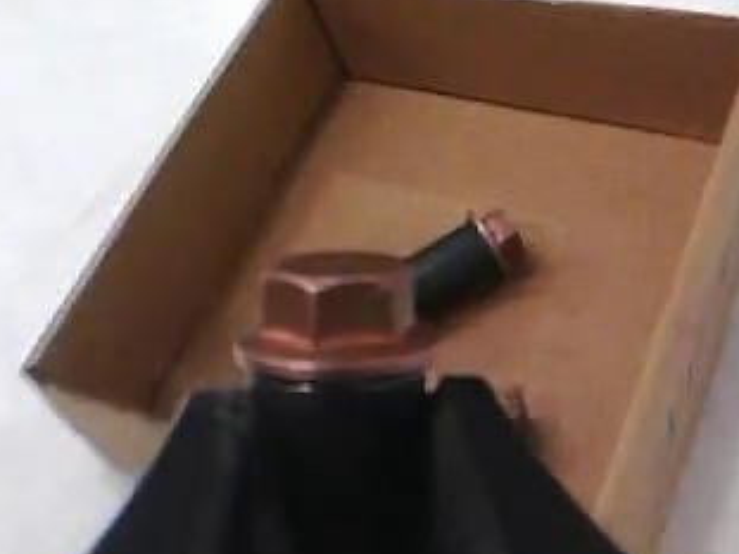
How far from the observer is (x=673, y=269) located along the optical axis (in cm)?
31.3

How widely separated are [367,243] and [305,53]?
6.9cm

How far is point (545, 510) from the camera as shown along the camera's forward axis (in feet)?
0.322

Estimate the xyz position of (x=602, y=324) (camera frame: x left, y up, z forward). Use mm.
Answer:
(-60, -12, 308)

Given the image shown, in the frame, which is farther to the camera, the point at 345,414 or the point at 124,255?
the point at 124,255

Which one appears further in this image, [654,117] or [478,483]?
[654,117]

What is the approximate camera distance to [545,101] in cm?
34.9

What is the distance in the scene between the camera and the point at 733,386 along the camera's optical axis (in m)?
0.292

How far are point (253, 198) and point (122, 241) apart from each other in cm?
5.7

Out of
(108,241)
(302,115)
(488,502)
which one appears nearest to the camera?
(488,502)

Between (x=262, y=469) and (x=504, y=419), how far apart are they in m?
0.025

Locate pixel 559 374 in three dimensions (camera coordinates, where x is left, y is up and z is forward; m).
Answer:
(-0.048, -0.024, 0.303)

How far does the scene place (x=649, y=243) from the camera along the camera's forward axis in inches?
12.56

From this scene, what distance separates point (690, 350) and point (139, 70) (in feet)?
0.743

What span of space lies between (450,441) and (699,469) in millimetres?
184

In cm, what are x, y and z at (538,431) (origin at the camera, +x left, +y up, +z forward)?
(-4.1, -3.8, 29.4)

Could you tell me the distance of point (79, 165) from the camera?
38.8 centimetres

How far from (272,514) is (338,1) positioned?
10.46 inches

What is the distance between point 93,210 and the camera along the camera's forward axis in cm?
37.4

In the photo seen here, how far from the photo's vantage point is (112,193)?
37.7 centimetres

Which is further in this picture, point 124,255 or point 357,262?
point 124,255

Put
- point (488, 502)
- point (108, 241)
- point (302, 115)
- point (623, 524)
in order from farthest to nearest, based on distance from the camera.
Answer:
1. point (302, 115)
2. point (108, 241)
3. point (623, 524)
4. point (488, 502)

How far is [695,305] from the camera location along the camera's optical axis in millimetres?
271
